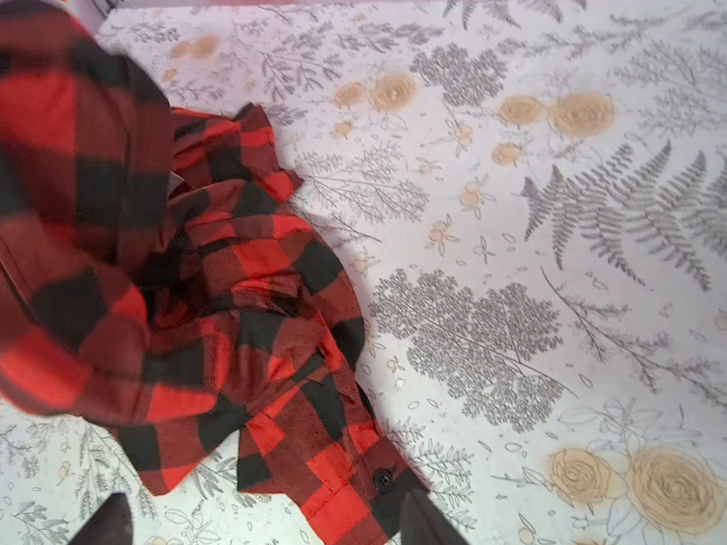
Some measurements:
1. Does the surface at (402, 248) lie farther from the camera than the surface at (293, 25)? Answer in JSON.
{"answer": false}
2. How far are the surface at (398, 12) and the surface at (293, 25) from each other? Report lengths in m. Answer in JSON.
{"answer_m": 0.117}
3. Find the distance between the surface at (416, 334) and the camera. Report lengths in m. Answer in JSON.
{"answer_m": 0.320}
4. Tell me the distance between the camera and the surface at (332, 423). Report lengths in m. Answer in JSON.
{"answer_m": 0.285}
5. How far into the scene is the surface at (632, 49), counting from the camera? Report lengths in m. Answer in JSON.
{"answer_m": 0.379}
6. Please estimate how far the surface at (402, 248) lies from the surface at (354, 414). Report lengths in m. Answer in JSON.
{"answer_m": 0.130}
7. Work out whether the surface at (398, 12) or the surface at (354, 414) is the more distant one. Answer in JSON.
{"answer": "surface at (398, 12)"}
